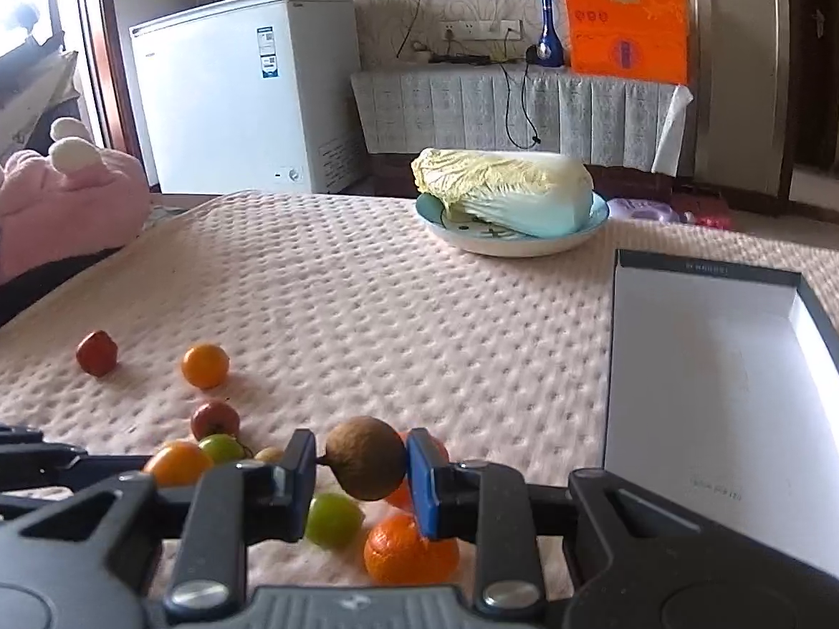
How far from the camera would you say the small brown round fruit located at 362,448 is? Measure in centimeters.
The camera is separated from the small brown round fruit located at 362,448 by 13.4 cm.
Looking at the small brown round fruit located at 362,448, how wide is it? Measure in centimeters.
To grasp the small brown round fruit located at 362,448, the gripper must open about 2.0 cm.
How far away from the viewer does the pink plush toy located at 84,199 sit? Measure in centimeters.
The depth at the pink plush toy located at 84,199 is 54.2 cm.
